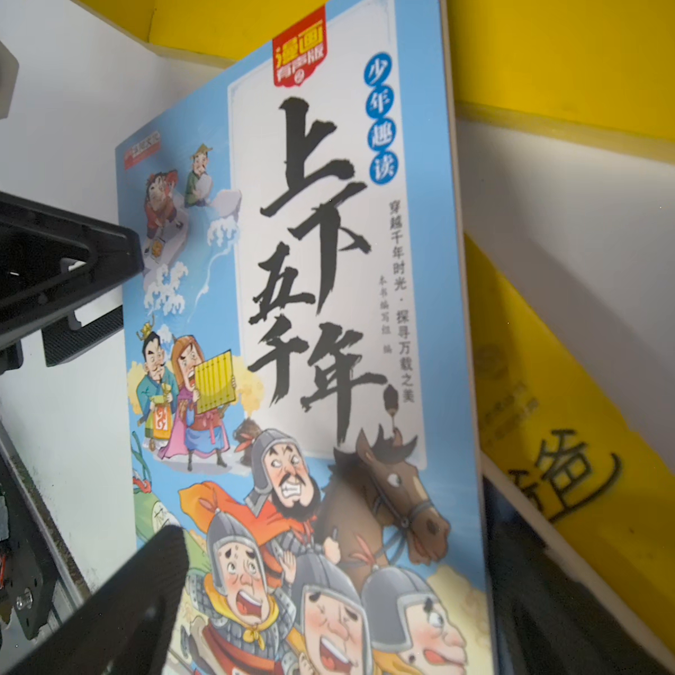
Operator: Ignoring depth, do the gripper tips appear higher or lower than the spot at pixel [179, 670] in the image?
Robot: higher
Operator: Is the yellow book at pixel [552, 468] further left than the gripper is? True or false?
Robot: false
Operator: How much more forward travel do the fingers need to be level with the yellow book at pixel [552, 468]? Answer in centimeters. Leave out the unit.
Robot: 1.0
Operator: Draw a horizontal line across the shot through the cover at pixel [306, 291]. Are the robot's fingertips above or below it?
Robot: below
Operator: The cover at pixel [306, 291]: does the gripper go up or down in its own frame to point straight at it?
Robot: up
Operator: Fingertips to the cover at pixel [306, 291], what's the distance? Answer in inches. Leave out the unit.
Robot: 2.7
